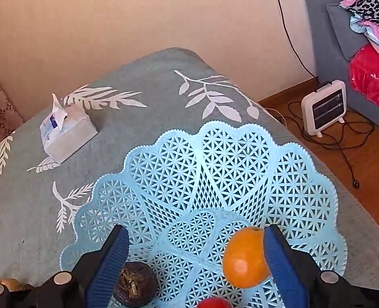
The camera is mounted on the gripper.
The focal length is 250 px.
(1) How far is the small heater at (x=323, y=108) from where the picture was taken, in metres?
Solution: approx. 1.126 m
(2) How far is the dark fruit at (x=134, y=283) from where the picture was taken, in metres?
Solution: approx. 0.168 m
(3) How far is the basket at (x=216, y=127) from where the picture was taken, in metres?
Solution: approx. 0.217 m
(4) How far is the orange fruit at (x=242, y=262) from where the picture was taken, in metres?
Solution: approx. 0.145 m
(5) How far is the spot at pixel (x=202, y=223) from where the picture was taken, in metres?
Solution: approx. 0.215 m
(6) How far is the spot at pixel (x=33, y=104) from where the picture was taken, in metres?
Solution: approx. 1.076 m
